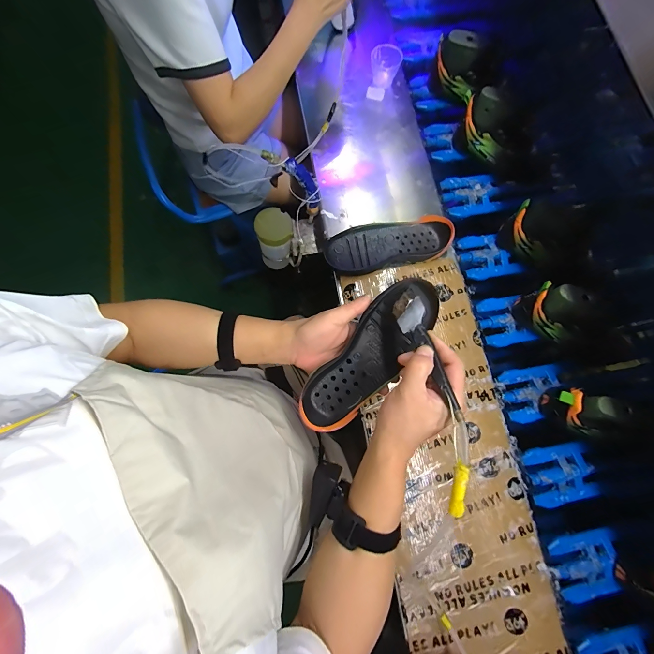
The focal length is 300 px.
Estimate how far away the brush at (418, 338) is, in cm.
31.3
